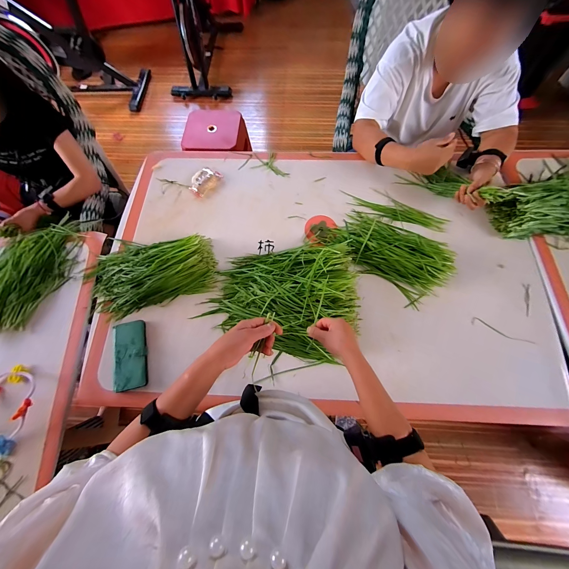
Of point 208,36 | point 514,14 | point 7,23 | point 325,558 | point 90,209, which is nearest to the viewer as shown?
point 325,558

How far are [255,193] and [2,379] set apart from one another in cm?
80.5

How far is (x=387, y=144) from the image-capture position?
2.345 ft

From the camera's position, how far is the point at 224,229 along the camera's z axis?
73.9 centimetres

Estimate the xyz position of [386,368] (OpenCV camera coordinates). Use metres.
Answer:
(0.248, 0.204, 0.600)

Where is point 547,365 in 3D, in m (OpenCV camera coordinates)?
(0.635, 0.196, 0.599)

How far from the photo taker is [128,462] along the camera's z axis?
0.756 feet

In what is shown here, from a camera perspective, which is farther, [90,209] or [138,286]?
[90,209]

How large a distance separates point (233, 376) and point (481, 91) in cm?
110.5

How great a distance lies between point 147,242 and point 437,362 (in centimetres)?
84.9

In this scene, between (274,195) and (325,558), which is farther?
(274,195)

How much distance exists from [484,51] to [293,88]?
1743 millimetres

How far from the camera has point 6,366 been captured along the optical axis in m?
0.60

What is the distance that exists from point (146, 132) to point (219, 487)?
234.1 centimetres

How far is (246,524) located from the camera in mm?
198

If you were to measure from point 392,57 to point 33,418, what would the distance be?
4.370ft

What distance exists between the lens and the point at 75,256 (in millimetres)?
716

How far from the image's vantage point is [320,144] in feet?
5.90

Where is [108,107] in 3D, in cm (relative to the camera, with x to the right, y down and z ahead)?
(-129.7, -130.6, 182.7)

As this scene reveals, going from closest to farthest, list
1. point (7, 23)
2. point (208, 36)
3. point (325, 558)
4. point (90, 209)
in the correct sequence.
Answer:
point (325, 558)
point (90, 209)
point (7, 23)
point (208, 36)

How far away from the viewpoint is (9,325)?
24.90 inches

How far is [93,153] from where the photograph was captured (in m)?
0.95
